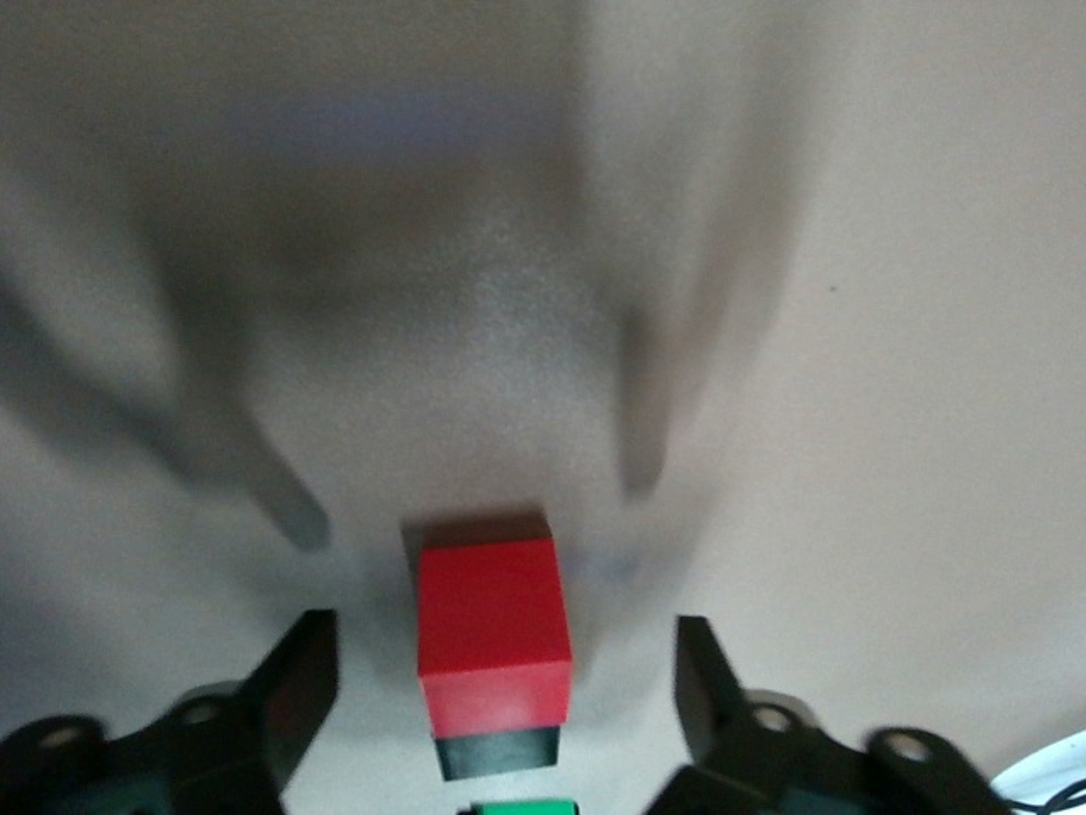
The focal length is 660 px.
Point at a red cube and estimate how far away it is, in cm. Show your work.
Location: (489, 632)
Edge pixels: (482, 543), (502, 732)
Apparent span = sqrt((502 - 482)**2 + (732 - 543)**2) = 190 px
Physical span ~ 4.4 cm
Depth = focal length * physical span / apparent span = 660 * 4.4 / 190 = 15.3 cm
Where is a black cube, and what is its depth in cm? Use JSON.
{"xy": [503, 747], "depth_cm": 16.1}
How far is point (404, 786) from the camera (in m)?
0.271
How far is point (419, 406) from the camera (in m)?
0.127
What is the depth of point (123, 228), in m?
0.095
